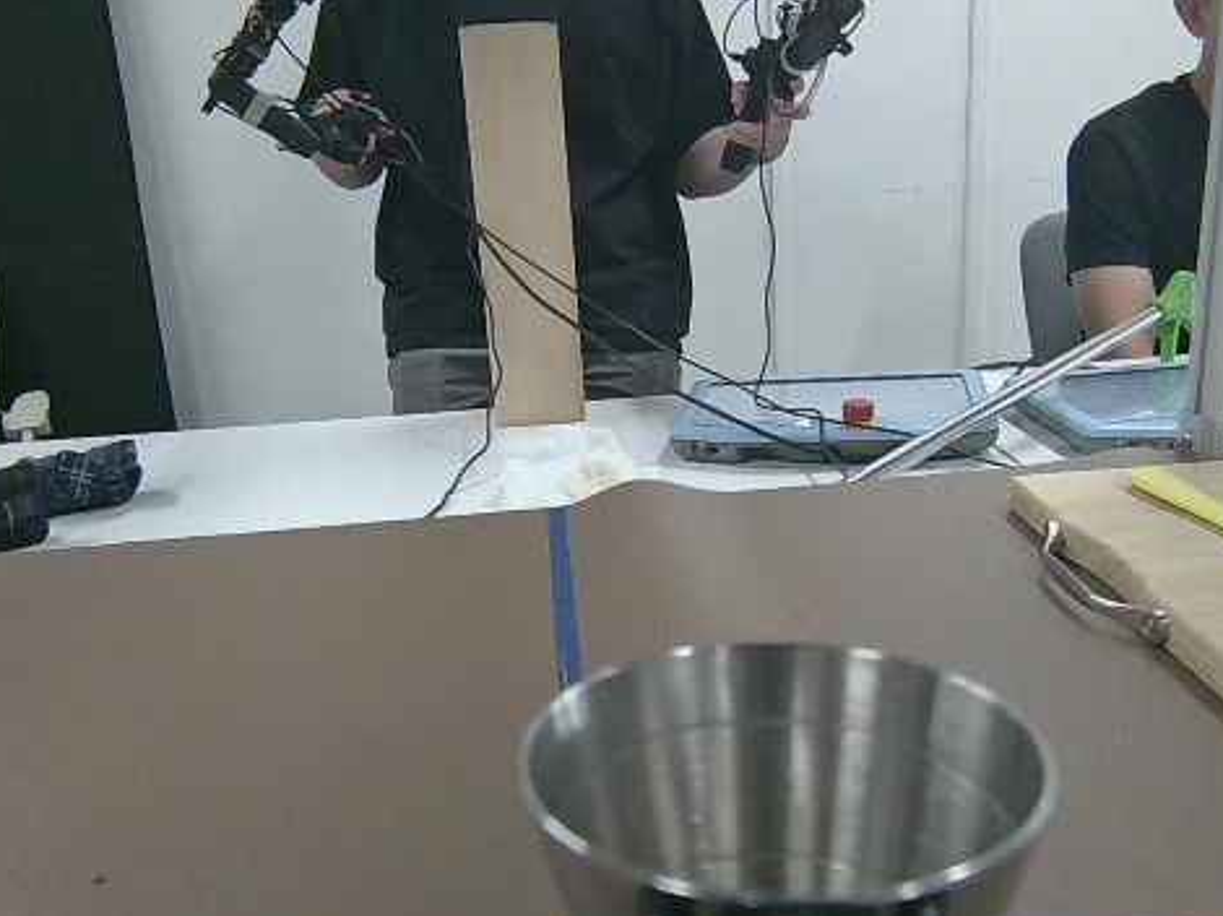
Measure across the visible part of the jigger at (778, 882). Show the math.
Physical span ≈ 6.1 cm
Edge pixels: (558, 882), (1016, 882)
Apparent span = 1016 - 558 = 458 px
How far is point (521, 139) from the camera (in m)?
1.192
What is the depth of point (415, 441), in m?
1.235
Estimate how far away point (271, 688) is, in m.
0.482
